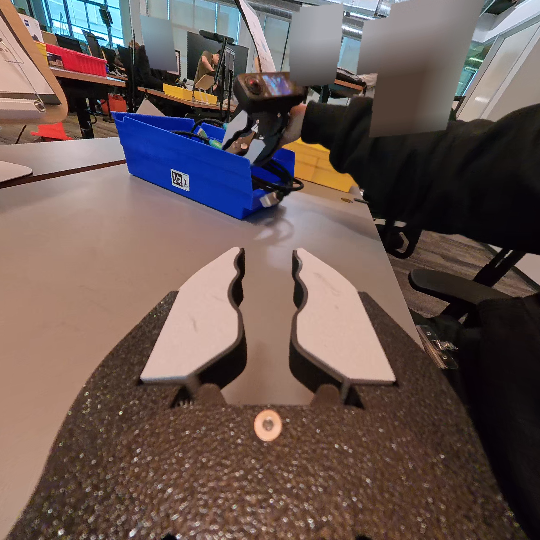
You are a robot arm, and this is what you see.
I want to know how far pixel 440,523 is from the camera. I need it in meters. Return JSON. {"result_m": 0.04}
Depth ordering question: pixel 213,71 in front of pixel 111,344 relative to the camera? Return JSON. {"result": false}
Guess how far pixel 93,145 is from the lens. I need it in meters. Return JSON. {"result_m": 0.55}
